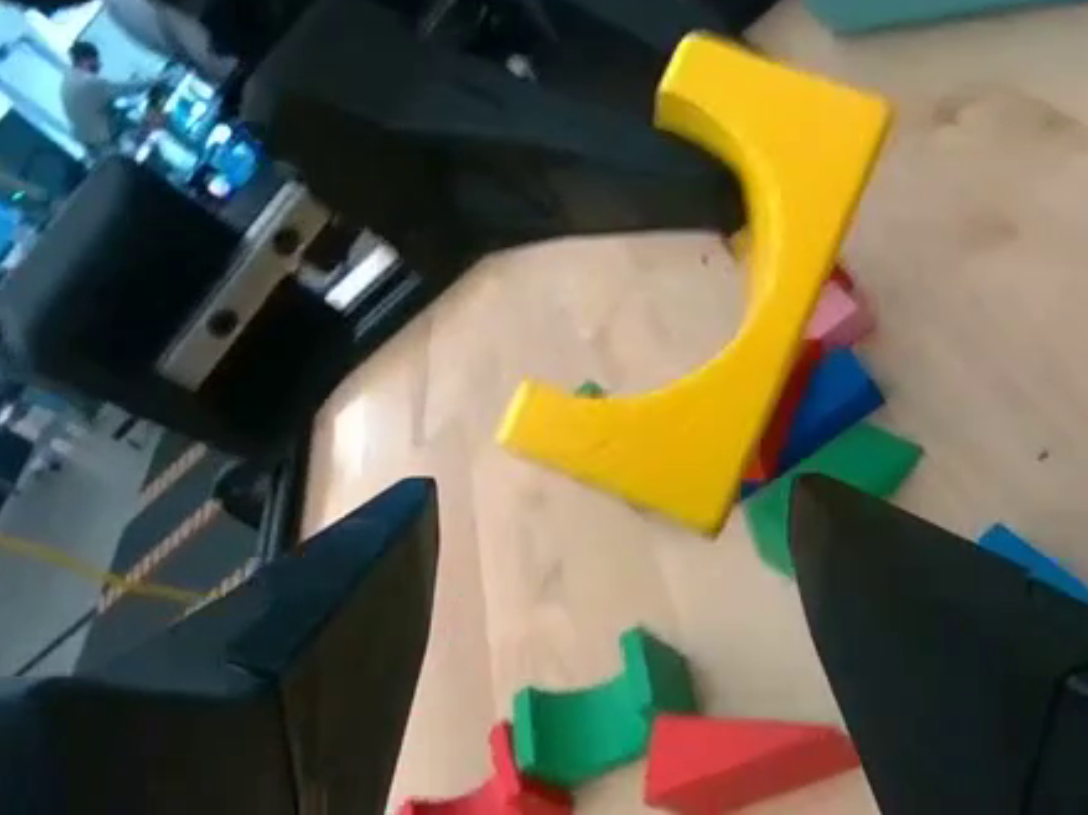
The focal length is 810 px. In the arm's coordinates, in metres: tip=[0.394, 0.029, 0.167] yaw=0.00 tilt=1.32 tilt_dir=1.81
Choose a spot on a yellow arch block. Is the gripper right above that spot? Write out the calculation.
Yellow arch block: pixel (655, 444)
Where the gripper would land: (623, 516)
Offset right in the picture ~ 0.012 m
Offset up in the picture ~ -0.001 m
Picture right, in the arm's axes = (cos(yaw), sin(yaw)) = (cos(0.00), sin(0.00)) = (1.000, 0.000)
Picture up, in the arm's axes = (-sin(yaw), cos(yaw)) = (0.000, 1.000)
Move = offset right * picture right + offset up * picture up = 0.012 * (1.000, 0.000) + (-0.001) * (0.000, 1.000) = (0.012, -0.001) m
Target = tip + move = (0.394, 0.029) + (0.012, -0.001) = (0.406, 0.028) m
Distance to move = sqrt(0.012**2 + (-0.001)**2) = 0.012 m
Lined up (within 0.02 m)? 0.012 < 0.02, so yes
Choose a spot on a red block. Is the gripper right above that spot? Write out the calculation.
Red block: pixel (727, 764)
Where the gripper would land: (623, 516)
Offset right in the picture ~ -0.069 m (measured parallel to the ground, though from here the point appears right of the landing spot)
Offset up in the picture ~ 0.035 m (measured parallel to the ground, though from here the point appears below the landing spot)
Picture right, in the arm's axes = (cos(yaw), sin(yaw)) = (cos(0.00), sin(0.00)) = (1.000, 0.000)
Picture up, in the arm's axes = (-sin(yaw), cos(yaw)) = (0.000, 1.000)
Move = offset right * picture right + offset up * picture up = -0.069 * (1.000, 0.000) + 0.035 * (0.000, 1.000) = (-0.069, 0.035) m
Target = tip + move = (0.394, 0.029) + (-0.069, 0.035) = (0.325, 0.064) m
Distance to move = sqrt((-0.069)**2 + 0.035**2) = 0.077 m
Lined up (within 0.02 m)? 0.077 >= 0.02, so no
